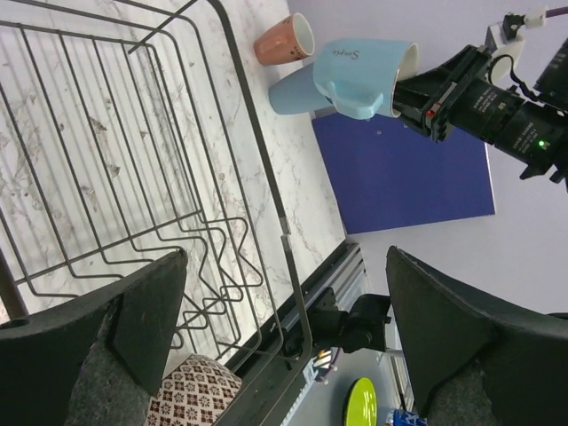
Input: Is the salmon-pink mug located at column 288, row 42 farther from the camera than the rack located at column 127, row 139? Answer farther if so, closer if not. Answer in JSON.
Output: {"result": "farther"}
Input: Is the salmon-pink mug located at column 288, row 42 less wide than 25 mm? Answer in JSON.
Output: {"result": false}
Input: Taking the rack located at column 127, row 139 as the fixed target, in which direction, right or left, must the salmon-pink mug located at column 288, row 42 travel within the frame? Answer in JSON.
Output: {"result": "left"}
